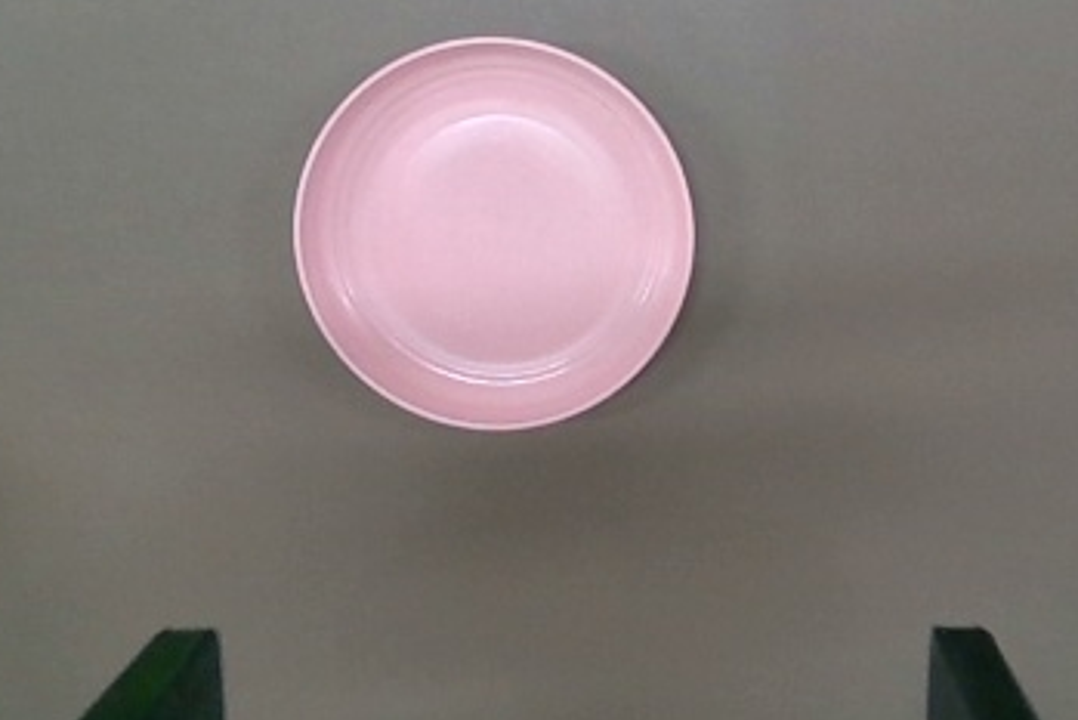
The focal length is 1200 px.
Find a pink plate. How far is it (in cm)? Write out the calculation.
Pixel: (492, 205)
Edges: (294, 233), (693, 233)
Apparent span = 693 - 294 = 399 px
Physical span ≈ 19.8 cm
Distance from the camera = focal length · physical span / apparent span = 1200 · 19.8 / 399 = 59.5 cm
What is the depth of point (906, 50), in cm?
61.0
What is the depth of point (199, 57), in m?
0.605
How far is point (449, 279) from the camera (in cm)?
62.0
